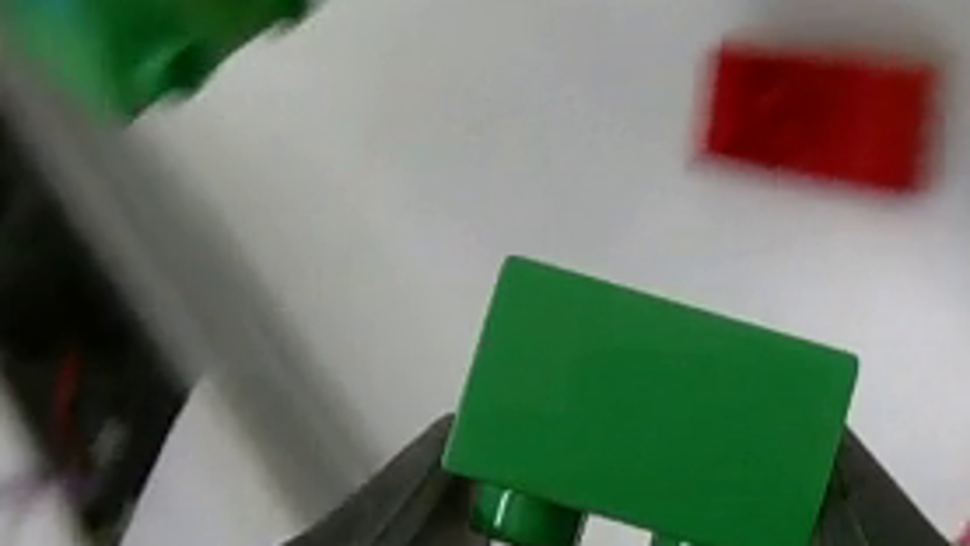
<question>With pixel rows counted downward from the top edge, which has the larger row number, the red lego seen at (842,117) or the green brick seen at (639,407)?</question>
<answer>The green brick</answer>
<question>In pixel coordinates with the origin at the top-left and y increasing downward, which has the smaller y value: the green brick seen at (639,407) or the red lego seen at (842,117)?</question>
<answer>The red lego</answer>
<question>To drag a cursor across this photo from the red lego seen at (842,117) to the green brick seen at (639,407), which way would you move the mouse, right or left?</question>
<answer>Left</answer>
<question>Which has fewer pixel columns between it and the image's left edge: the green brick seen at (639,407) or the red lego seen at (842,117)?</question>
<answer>The green brick</answer>
